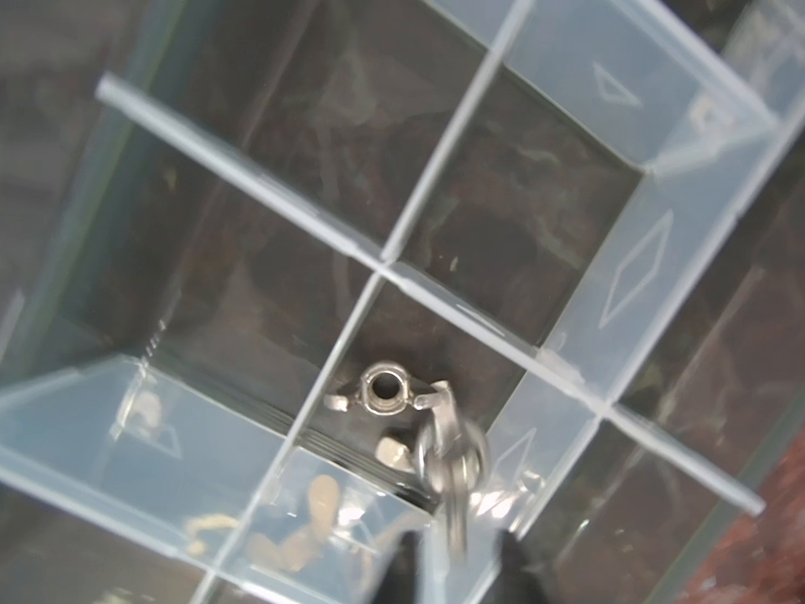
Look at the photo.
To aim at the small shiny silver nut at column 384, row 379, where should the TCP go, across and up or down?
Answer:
The end effector points straight at the small shiny silver nut at column 384, row 379 after shifting 2.5 centimeters left and 0.9 centimeters up.
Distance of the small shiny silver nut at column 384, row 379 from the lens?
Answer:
The estimated depth of the small shiny silver nut at column 384, row 379 from the camera is 14.2 centimeters.
